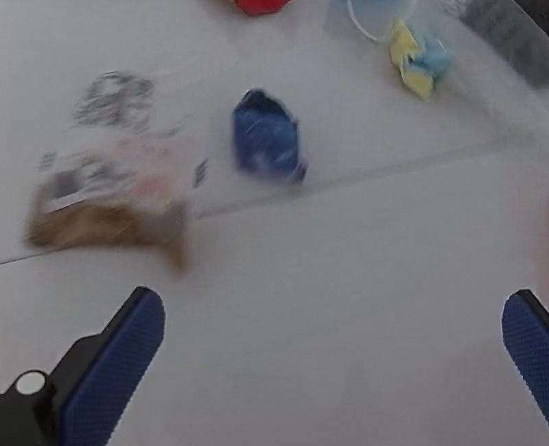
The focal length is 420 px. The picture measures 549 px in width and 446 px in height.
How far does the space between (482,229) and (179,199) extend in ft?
0.554

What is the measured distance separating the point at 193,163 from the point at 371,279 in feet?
0.348

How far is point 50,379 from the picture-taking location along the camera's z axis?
0.076 metres

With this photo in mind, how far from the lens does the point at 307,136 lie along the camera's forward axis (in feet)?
0.802

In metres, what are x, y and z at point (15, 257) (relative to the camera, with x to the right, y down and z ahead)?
(-0.148, 0.023, 0.206)

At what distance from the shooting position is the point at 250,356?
0.639ft

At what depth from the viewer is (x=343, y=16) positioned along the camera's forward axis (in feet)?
0.952

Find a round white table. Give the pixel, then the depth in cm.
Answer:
(340, 421), 18.3 cm

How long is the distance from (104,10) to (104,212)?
188mm

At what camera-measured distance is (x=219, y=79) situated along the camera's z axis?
259mm

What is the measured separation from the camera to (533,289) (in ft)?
0.691

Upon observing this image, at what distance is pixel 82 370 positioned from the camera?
80mm

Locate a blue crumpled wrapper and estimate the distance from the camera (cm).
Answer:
(265, 134), 21.2 cm

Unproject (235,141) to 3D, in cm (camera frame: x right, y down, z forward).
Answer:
(-2.1, -4.4, 22.6)

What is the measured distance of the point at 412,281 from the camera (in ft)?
0.696

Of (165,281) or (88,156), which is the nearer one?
(88,156)

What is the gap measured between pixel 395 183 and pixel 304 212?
0.056 m

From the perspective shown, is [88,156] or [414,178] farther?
[414,178]

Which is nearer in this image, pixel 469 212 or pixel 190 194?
pixel 190 194
